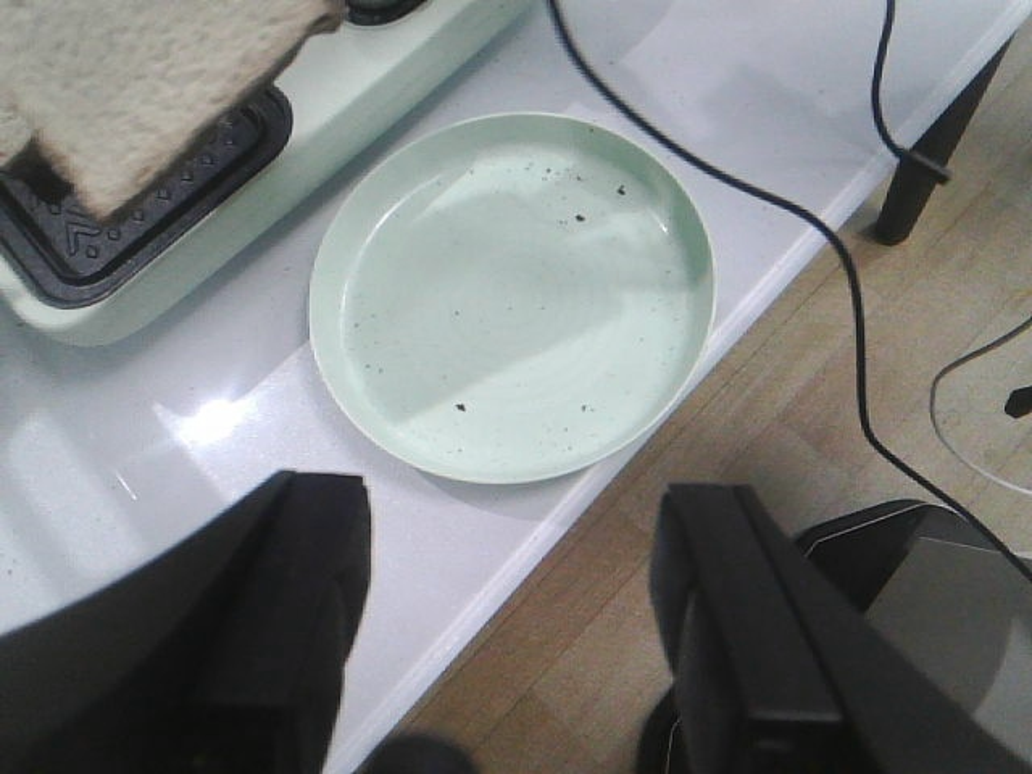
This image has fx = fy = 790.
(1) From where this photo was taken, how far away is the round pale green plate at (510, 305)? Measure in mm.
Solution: 372 millimeters, roughly.
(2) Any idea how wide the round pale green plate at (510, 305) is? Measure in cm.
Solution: Best guess: 18.4 centimeters.
